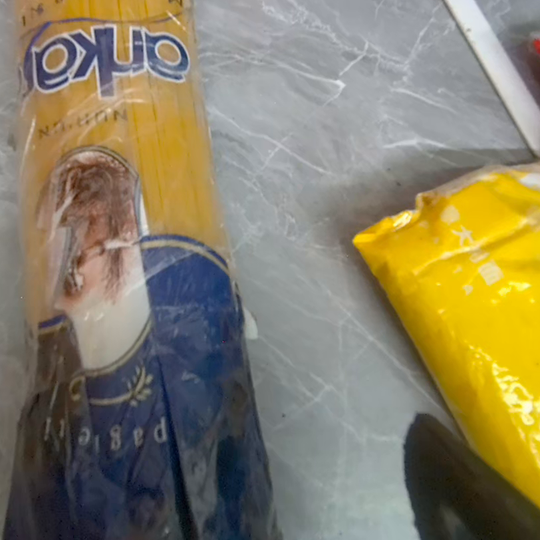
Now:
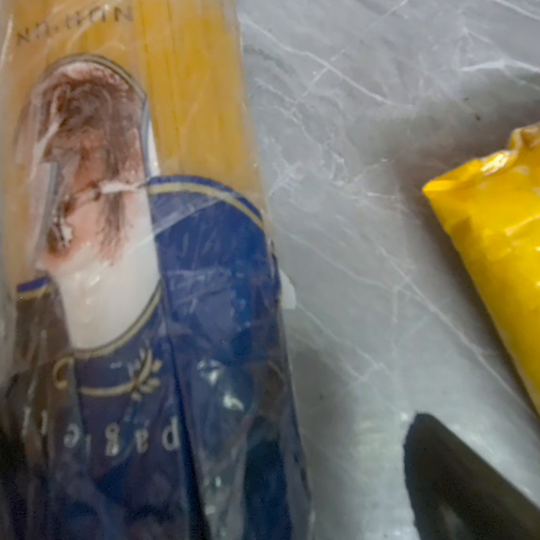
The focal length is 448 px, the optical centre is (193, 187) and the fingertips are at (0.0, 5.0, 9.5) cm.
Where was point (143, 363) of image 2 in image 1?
[138, 377]
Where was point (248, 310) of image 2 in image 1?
[217, 336]
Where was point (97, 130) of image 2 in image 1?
[101, 201]
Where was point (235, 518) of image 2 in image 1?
[210, 494]
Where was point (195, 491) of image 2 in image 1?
[179, 473]
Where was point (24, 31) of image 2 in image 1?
[45, 128]
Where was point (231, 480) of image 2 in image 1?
[206, 465]
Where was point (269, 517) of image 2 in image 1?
[235, 494]
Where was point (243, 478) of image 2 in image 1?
[215, 464]
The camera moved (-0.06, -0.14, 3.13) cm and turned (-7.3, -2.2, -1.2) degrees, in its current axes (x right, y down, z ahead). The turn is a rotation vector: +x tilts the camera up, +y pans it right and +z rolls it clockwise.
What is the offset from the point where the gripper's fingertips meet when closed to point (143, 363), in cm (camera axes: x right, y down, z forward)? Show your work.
Match in image 1: (138, 377)
Lens distortion: small
With the camera's turn undone = (138, 377) rotated by (7.3, 2.2, 1.2) degrees = (154, 311)
Parallax in y = 311 - 363 = -52 px
Pixels from centre = 311 - 187 = 124 px
Depth = (focal length * move down - pixels from centre * move ahead) / parallax = (448 * (-0.14) - 124 * 3.13) / (-52) = (-62.72 - 388.12) / (-52) = -450.84 / (-52) = 8.7 cm
Right of the camera: about -1.0 cm
Down from the camera: about 3.2 cm
From the fingertips = (right, down, depth) - fingertips = (-1.0, 3.2, 8.7) - (0.0, 5.0, 9.5) = (-1.0, -1.8, -0.8) cm
If I closed now, would that point be between the fingertips? no
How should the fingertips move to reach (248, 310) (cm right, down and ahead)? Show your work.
Match in image 1: (217, 336)
Lens distortion: small, but non-square pixels can throw off triangulation
Estimated depth: about 9.0 cm
Right of the camera: about 1.1 cm
Down from the camera: about 2.3 cm
From the fingertips = (right, down, depth) - fingertips = (1.1, 2.3, 9.0) - (0.0, 5.0, 9.5) = (1.1, -2.7, -0.5) cm
If I closed now, would that point be between the fingertips? no
